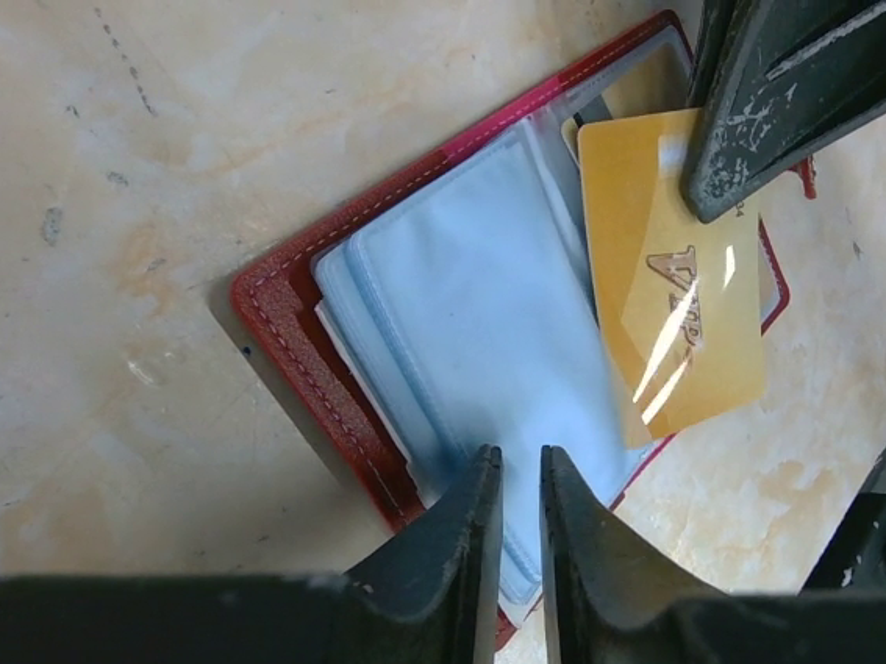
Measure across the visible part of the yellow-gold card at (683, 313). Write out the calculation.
True span ~ 8.3 cm
Edge pixels: (658, 115), (697, 422)
Apparent span = sqrt((697 - 658)**2 + (422 - 115)**2) = 309 px
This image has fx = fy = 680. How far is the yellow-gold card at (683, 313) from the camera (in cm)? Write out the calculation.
Depth = focal length * true span / apparent span = 680 * 8.3 / 309 = 18.3 cm
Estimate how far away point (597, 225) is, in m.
0.169
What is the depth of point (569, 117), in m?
0.171
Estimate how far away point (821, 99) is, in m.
0.169
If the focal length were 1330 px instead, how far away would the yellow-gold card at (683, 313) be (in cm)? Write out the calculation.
Depth = focal length * true span / apparent span = 1330 * 8.3 / 309 = 35.7 cm
